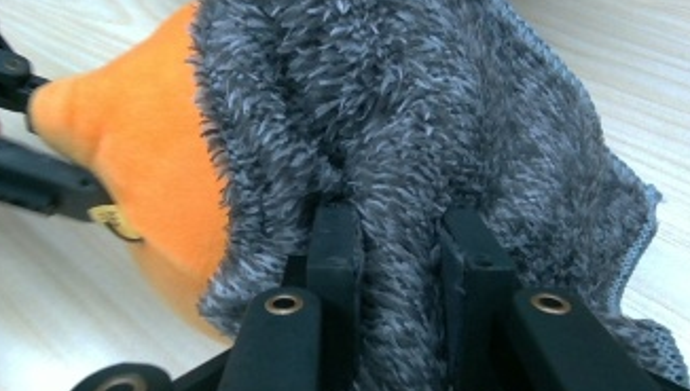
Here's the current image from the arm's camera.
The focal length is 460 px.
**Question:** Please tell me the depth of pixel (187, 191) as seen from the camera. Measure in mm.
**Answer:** 118 mm.

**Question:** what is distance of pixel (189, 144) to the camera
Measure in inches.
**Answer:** 4.6 in.

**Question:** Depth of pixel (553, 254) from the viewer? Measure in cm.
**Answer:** 10.7 cm.

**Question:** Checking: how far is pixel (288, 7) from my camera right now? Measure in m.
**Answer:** 0.095 m.

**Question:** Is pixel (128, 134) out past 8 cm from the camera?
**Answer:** Yes.

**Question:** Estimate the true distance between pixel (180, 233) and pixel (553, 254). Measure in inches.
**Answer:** 3.6 in.

